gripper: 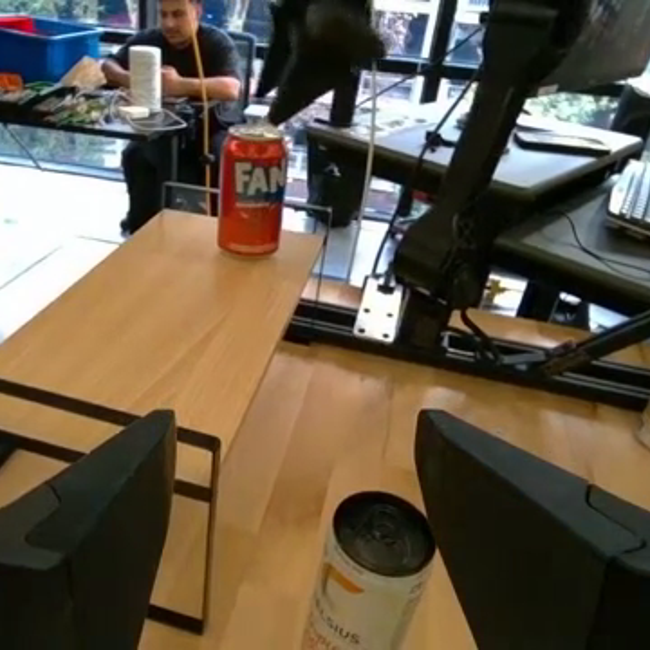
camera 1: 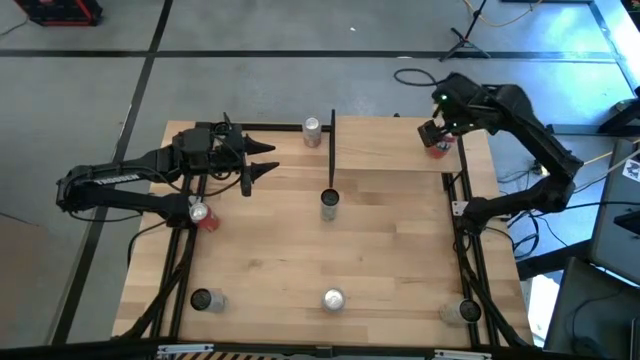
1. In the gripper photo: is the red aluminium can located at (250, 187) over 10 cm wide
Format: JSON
{"value": false}
